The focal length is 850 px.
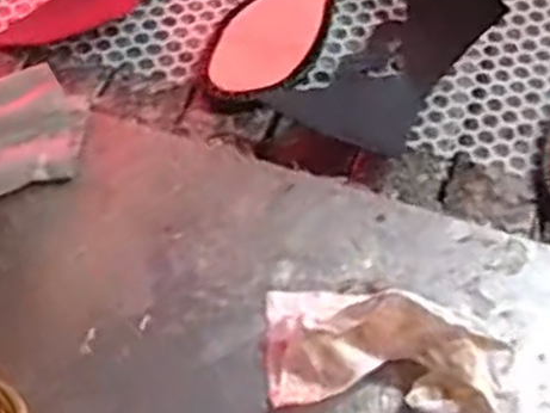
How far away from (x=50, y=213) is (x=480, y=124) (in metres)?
0.306

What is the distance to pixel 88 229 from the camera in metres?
0.538

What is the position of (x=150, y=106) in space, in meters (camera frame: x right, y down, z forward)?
(-0.091, -0.073, 0.623)

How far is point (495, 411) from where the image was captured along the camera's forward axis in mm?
448

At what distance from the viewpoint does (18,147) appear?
55.2cm

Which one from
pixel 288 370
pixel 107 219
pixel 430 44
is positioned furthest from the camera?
pixel 430 44

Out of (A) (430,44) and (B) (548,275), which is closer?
(B) (548,275)

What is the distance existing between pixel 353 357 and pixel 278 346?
0.044m

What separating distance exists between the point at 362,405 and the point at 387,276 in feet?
0.273

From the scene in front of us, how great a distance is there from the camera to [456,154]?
0.602 m

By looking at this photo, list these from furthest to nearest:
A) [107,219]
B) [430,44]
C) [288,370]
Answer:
1. [430,44]
2. [107,219]
3. [288,370]

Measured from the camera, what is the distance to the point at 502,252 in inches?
20.86

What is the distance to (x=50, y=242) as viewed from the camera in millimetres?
536

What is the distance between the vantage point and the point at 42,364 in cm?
49.4

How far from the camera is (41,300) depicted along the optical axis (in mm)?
516

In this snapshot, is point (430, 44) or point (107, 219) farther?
point (430, 44)

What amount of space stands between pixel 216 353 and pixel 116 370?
0.058 meters

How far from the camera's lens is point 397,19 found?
64.9cm

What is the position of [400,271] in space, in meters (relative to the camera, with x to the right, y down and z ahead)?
(0.078, 0.040, 0.524)

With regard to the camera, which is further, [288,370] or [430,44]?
[430,44]

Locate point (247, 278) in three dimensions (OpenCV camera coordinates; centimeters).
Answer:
(-1.7, 4.4, 52.2)

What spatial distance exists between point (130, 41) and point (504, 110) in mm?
287

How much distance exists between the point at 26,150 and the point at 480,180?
307 mm
